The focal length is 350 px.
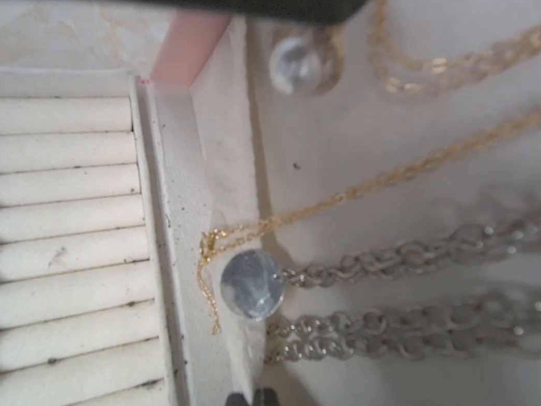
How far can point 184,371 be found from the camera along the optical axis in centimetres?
12.3

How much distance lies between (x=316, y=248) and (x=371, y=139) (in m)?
0.031

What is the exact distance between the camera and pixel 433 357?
0.074 metres

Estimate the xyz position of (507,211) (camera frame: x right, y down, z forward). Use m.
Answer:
(0.041, 0.001, 0.065)

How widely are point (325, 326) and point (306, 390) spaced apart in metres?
0.020

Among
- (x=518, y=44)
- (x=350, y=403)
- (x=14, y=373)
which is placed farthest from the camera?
(x=14, y=373)

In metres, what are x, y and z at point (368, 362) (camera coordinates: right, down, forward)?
(0.023, 0.035, 0.085)

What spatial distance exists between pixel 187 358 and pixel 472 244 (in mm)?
97

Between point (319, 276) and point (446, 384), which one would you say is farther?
point (319, 276)

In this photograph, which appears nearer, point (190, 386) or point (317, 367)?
point (317, 367)

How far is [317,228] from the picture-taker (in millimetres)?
98

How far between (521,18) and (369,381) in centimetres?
7.5

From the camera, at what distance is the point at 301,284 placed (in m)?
0.098

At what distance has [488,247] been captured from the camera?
67 mm

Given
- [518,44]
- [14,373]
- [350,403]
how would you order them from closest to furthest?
[518,44], [350,403], [14,373]

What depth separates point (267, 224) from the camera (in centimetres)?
10.6

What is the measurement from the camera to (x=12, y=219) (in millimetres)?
123

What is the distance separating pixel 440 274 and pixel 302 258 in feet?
0.122

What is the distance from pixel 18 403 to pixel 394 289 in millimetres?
121

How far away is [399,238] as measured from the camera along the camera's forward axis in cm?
8.1

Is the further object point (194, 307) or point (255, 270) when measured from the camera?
point (194, 307)

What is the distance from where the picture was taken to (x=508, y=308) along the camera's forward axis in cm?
6.4

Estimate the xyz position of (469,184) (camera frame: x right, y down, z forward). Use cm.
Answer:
(3.8, -0.3, 6.9)
